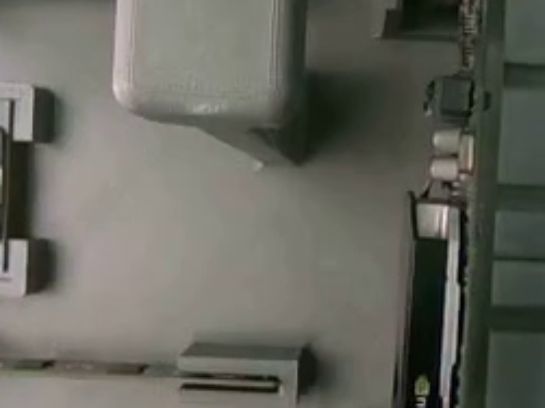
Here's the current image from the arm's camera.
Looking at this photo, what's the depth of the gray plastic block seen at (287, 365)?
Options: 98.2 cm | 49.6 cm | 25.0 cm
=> 25.0 cm
